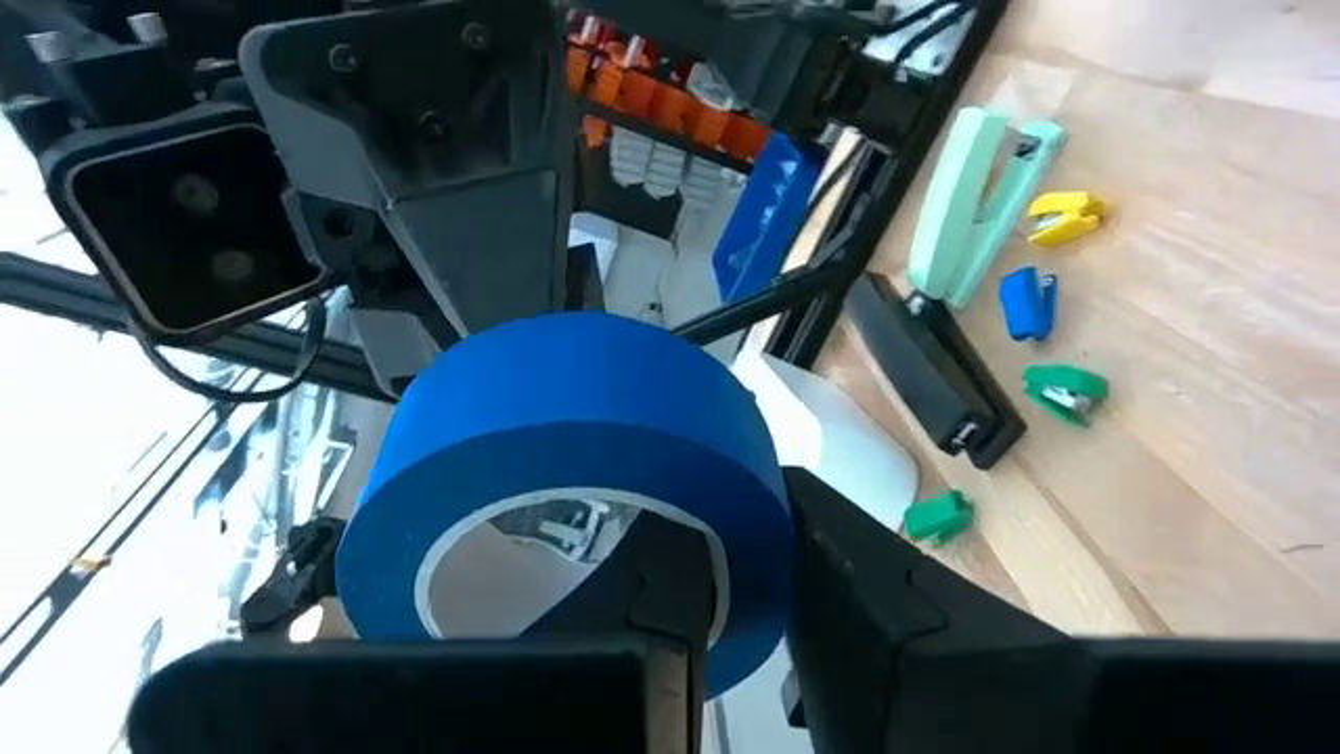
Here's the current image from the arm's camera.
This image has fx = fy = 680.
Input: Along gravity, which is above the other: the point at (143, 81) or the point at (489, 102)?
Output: The point at (143, 81)
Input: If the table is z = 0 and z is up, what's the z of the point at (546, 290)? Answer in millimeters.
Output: About 272 millimeters
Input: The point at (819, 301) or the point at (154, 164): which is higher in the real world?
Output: The point at (154, 164)
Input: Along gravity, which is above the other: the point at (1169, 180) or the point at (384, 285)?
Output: The point at (384, 285)
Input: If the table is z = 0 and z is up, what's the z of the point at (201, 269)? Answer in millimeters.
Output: About 346 millimeters
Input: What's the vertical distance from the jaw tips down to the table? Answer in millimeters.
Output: About 235 millimeters
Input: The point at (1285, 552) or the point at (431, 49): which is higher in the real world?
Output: The point at (431, 49)
